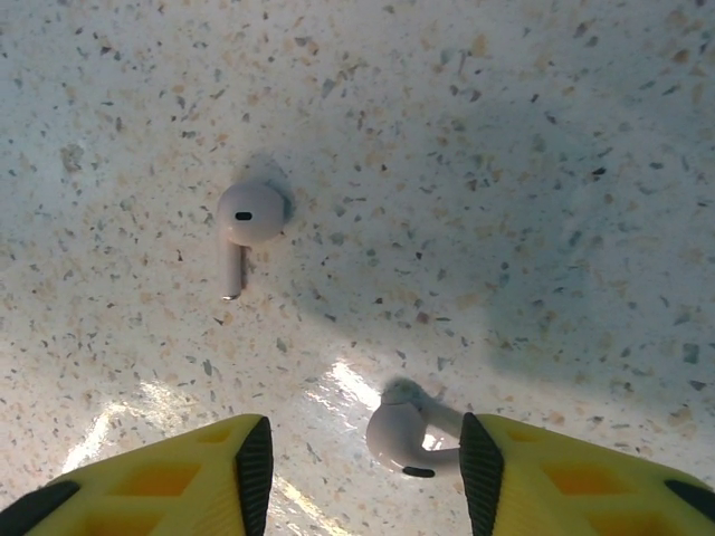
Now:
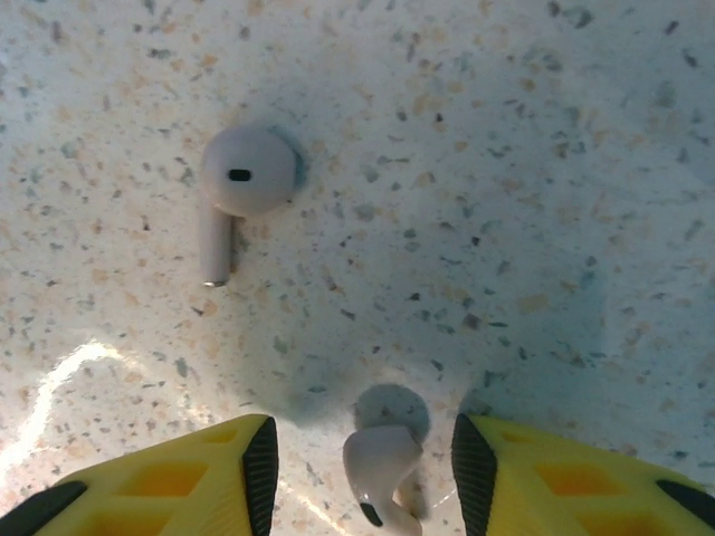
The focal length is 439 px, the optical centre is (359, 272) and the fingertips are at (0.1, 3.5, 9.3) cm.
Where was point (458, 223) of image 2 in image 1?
[405, 243]
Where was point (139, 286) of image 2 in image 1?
[175, 304]
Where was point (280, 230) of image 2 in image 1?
[277, 255]
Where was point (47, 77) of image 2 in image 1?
[111, 155]
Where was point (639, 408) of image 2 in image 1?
[559, 381]
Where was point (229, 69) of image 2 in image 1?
[236, 142]
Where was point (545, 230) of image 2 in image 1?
[468, 244]
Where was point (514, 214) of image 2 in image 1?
[444, 234]
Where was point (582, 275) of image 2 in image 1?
[500, 276]
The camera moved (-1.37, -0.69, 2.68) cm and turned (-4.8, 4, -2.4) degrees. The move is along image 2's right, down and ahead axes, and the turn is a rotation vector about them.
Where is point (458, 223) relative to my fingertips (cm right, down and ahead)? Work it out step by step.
In image 1: (405, 243)
Lens distortion: small
Corrected for the turn = (405, 243) rotated by (4.8, -4, 2.4) degrees = (376, 207)
Shift in x = 376 - 458 = -82 px
Pixels from centre = 376 - 359 = 17 px
Depth = (focal length * move right - pixels from centre * move ahead) / shift = (439 * (-1.37) - 17 * 2.68) / (-82) = (-601.43 - 45.56) / (-82) = -646.99 / (-82) = 7.9 cm
Right of the camera = (x - centre x) * depth / focal length = (458 - 359) * 7.9 / 439 = 1.8 cm
Down from the camera = (y - centre y) * depth / focal length = (223 - 272) * 7.9 / 439 = -0.9 cm
Offset = (right, down, depth) - fingertips = (1.8, -0.9, 7.9) - (0.1, 3.5, 9.3) = (1.7, -4.4, -1.4) cm
Between the fingers? no
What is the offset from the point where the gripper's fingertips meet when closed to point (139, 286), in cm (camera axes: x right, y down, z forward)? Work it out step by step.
In image 1: (175, 304)
Lens distortion: small
Corrected for the turn = (175, 304) rotated by (4.8, -4, 2.4) degrees = (138, 259)
Shift in y = 259 - 286 = -27 px
Pixels from centre = 259 - 272 = -13 px
Depth = (focal length * move down - pixels from centre * move ahead) / shift = (439 * (-0.69) - (-13) * 2.68) / (-27) = (-302.91 - (-34.84)) / (-27) = -268.07 / (-27) = 9.9 cm
Right of the camera = (x - centre x) * depth / focal length = (139 - 359) * 9.9 / 439 = -5.0 cm
Down from the camera = (y - centre y) * depth / focal length = (286 - 272) * 9.9 / 439 = 0.3 cm
Offset = (right, down, depth) - fingertips = (-5.0, 0.3, 9.9) - (0.1, 3.5, 9.3) = (-5.1, -3.2, 0.6) cm
Between the fingers? no
